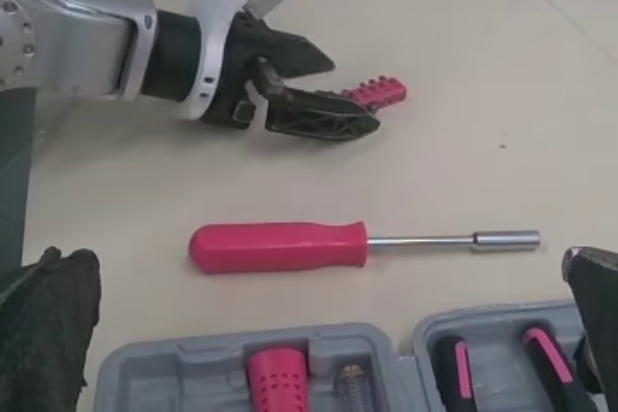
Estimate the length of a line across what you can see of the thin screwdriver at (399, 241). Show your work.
Physical span ~ 16.9 cm
Edge pixels: (190, 249), (539, 237)
Span in pixels = sqrt((539 - 190)**2 + (249 - 237)**2) = 349 px
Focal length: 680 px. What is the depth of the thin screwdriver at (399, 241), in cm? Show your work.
Depth = focal length * physical span / span in pixels = 680 * 16.9 / 349 = 32.9 cm
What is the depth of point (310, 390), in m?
0.27
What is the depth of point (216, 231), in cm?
32.5
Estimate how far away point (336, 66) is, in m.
0.46
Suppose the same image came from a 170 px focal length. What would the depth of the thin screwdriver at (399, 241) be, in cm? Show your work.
Depth = focal length * physical span / span in pixels = 170 * 16.9 / 349 = 8.2 cm
